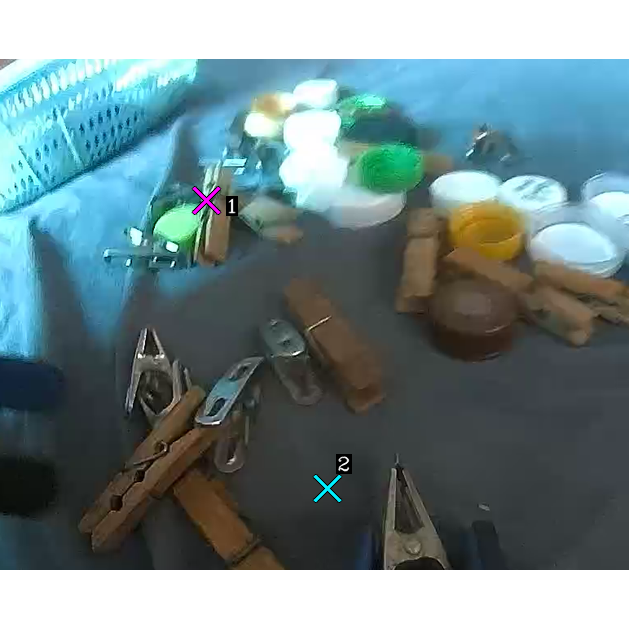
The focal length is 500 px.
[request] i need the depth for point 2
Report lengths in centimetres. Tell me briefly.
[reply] 13.4 centimeters or so.
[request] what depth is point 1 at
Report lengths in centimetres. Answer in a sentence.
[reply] Its depth is about 23.6 centimeters.
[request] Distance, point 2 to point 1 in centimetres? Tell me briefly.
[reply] About 15.7 centimeters.
